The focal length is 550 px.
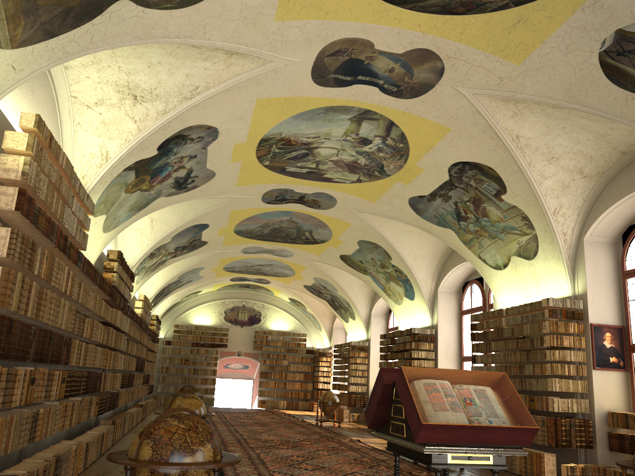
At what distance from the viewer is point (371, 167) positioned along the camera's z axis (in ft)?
47.9

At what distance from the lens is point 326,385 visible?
34050 mm

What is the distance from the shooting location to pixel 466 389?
5.81 meters

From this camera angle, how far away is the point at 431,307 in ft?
66.5

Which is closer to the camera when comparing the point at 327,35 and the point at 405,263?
the point at 327,35

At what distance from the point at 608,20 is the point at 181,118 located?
7389 millimetres

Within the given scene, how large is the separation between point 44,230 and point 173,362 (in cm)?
2763

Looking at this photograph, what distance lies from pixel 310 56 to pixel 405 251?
10753 millimetres

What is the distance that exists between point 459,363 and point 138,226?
11982 mm

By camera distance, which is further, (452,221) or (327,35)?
(452,221)

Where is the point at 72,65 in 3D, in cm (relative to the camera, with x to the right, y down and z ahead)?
(-404, -303, 907)

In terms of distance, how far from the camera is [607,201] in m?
12.0

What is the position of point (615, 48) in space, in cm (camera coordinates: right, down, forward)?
(451, -303, 832)

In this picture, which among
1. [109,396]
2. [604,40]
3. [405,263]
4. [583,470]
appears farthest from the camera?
[405,263]

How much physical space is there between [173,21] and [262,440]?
12.2 m

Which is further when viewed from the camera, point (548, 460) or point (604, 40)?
point (548, 460)

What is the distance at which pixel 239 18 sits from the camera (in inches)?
325

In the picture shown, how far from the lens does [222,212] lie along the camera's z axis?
60.1 feet

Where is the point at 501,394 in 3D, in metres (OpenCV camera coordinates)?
(1.96, 1.55, 5.84)

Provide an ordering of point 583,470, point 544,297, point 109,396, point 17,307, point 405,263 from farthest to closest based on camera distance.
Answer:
point 405,263
point 109,396
point 544,297
point 583,470
point 17,307

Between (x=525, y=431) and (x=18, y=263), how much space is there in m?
5.98

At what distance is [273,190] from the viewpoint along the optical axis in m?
17.0

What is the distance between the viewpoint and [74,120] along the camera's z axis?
10.1m
